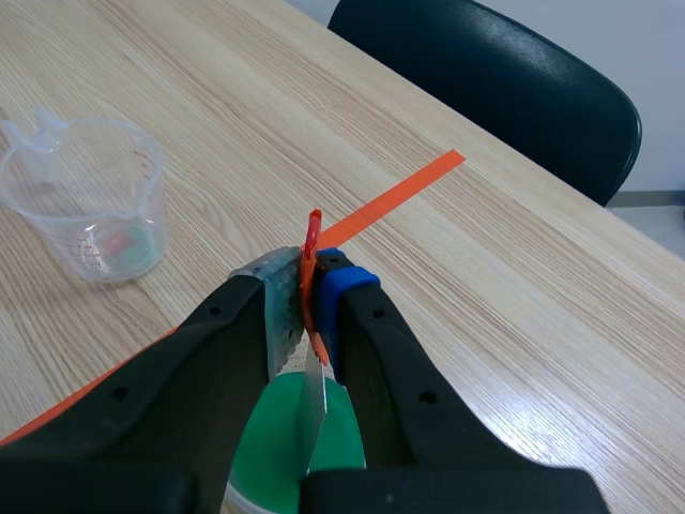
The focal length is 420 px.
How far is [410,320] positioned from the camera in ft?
1.038

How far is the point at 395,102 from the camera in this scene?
0.488 metres

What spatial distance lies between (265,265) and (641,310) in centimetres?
36.6

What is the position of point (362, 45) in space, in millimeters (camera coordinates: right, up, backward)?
(18, 284, -565)

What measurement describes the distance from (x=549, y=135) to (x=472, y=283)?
23.4cm

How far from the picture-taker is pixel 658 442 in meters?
0.286

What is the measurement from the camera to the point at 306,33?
0.557 metres

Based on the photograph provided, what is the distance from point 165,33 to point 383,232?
389 mm

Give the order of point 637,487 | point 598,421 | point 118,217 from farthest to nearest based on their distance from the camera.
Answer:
point 598,421 → point 637,487 → point 118,217

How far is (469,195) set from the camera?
0.409 meters

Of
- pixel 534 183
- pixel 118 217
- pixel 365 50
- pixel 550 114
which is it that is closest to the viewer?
pixel 118 217

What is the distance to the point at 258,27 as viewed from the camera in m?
0.551

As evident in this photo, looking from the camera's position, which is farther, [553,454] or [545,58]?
[545,58]

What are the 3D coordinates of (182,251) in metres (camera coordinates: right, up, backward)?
(-0.130, 0.003, -0.328)

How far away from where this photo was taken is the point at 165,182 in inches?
14.51

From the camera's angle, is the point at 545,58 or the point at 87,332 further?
the point at 545,58

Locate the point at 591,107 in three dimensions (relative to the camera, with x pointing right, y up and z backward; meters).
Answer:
(0.258, 0.157, -0.442)

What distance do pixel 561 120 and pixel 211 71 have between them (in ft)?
1.305

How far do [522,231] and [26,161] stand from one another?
391 mm

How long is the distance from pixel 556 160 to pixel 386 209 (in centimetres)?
22.3

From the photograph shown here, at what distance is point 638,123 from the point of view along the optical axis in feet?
1.374

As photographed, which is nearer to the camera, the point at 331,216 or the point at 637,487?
the point at 637,487

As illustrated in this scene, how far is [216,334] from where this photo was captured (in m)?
0.082
